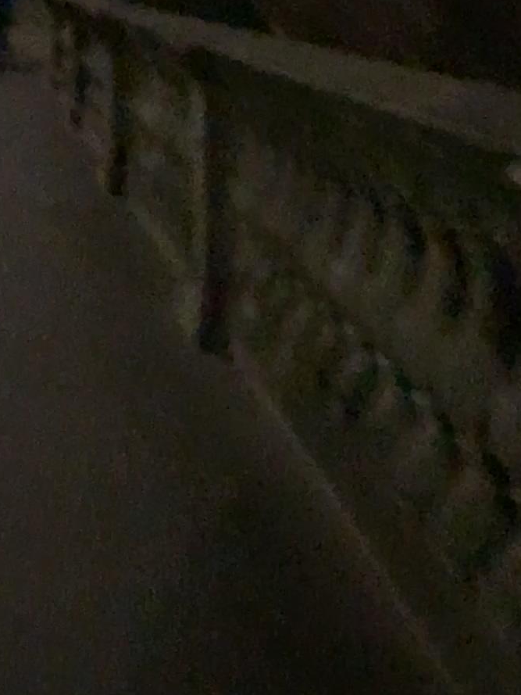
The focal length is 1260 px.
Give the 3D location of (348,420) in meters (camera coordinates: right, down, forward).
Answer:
(0.22, 0.18, 3.20)

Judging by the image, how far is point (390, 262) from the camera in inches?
115

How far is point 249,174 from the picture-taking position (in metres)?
4.10

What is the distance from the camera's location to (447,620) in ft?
8.04

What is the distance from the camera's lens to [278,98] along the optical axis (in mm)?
3540

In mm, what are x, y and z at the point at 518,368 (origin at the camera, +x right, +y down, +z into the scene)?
(463, 36, 2271)

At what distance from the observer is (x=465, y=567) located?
244 centimetres

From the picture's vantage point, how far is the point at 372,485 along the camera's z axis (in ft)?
9.76

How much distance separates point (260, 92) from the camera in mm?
3732

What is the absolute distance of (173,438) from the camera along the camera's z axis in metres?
3.65

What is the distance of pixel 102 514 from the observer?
3164 millimetres

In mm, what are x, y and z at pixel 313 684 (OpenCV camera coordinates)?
(100, 625, 2436)
